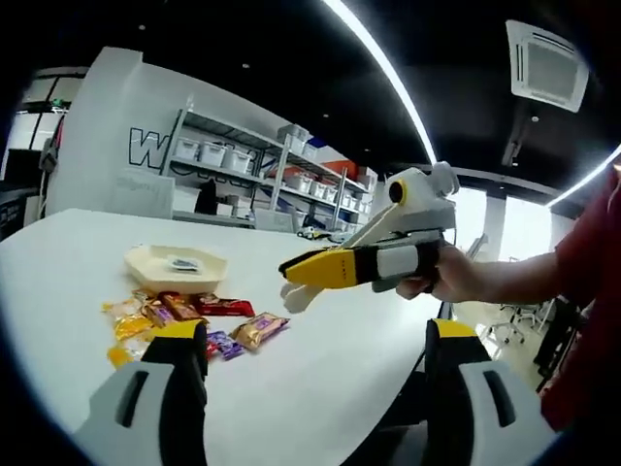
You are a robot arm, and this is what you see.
The snack packets @ (184, 316) appears at a camera distance of 0.6 feet.
The estimated distance from the spot at (256, 213) to the snack packets @ (184, 316) is 4.4 feet.
A string stretched from the spot at (181, 148) to the spot at (471, 220) would measure 19.4 feet.
The direct distance between the spot at (300, 207) and the spot at (396, 115) works out to 7.8 feet.
